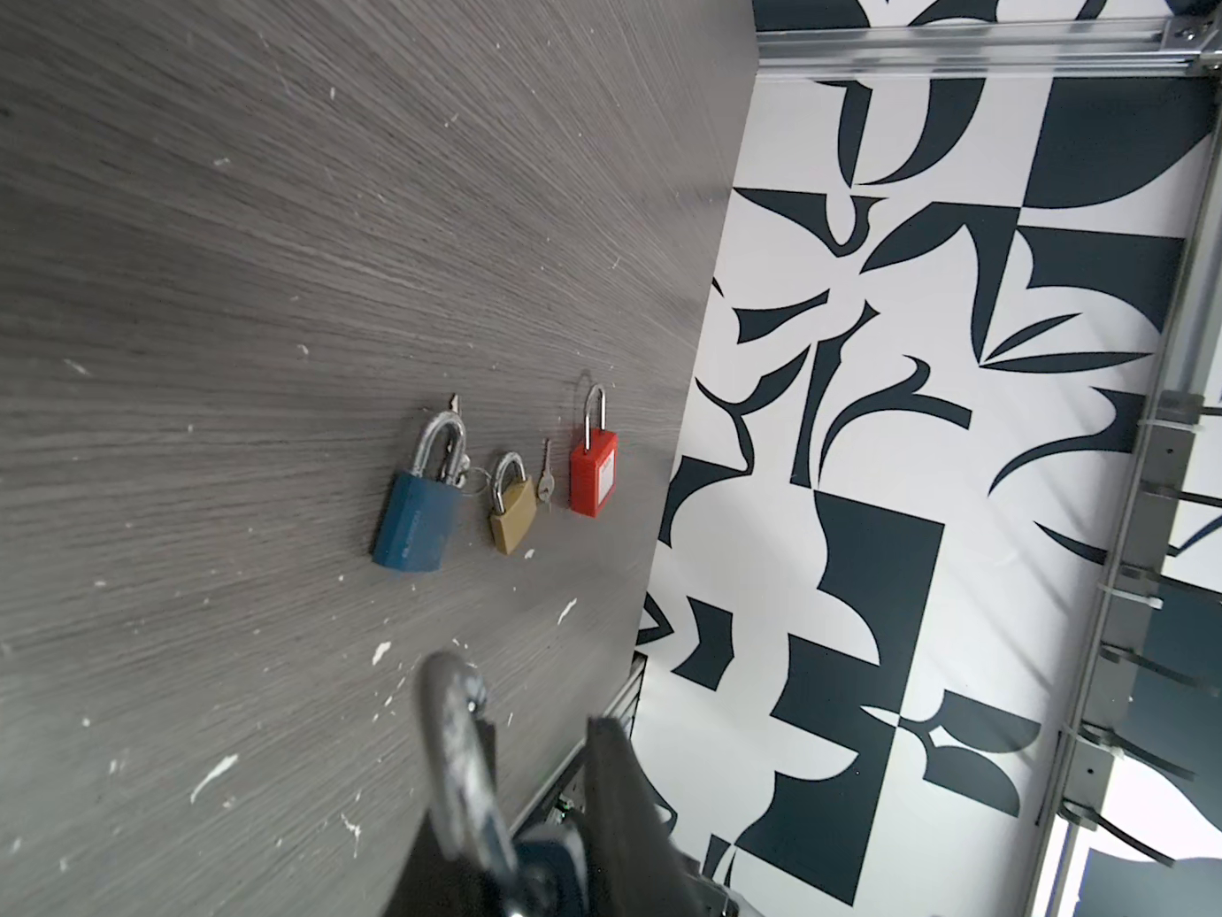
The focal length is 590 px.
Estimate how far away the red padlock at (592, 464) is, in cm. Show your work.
Real span ≈ 8.8 cm
Opposite edges: (590, 516), (597, 385)
Span in pixels = √((597 - 590)² + (516 - 385)²) = 131 px
Depth = focal length × real span / span in pixels = 590 × 8.8 / 131 = 39.6 cm
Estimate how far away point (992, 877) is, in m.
0.629
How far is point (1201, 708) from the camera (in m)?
0.562
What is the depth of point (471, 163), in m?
0.240
